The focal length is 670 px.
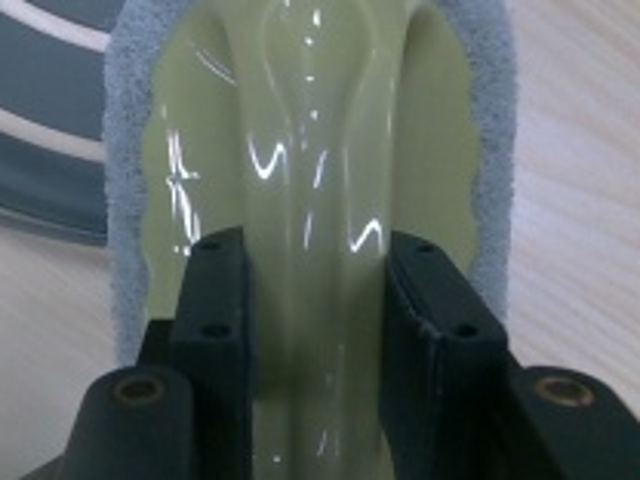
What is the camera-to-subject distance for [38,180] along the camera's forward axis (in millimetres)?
245

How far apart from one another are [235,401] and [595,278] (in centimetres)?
22.5

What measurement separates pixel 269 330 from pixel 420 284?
0.073 feet

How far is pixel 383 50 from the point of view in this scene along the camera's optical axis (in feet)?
0.318

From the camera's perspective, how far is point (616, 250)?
0.883 ft

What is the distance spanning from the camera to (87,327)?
252 millimetres

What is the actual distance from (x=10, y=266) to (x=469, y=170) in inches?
7.46

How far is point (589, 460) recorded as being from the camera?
6.3cm

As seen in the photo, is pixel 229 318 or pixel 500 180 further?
pixel 500 180

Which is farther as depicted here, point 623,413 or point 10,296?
point 10,296

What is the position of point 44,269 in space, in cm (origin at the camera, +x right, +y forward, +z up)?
(-10.7, 24.9, -1.1)

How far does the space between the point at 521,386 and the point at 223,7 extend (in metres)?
0.069

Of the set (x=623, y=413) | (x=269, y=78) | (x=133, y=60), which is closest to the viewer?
(x=623, y=413)

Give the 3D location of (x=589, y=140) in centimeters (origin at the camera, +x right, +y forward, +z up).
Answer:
(10.1, 26.5, 3.8)

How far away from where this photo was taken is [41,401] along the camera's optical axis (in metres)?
0.252

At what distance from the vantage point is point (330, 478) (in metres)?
0.097

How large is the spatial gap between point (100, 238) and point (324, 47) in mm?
174

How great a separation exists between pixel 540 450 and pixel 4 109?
0.236 meters

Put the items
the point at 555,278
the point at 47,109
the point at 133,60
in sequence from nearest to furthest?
the point at 133,60, the point at 47,109, the point at 555,278

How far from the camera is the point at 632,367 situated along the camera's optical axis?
0.273 metres

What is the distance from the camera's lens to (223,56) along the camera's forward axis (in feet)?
0.355

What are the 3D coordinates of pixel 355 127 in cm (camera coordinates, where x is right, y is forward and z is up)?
(0.5, 9.5, 1.6)

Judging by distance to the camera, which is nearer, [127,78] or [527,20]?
[127,78]
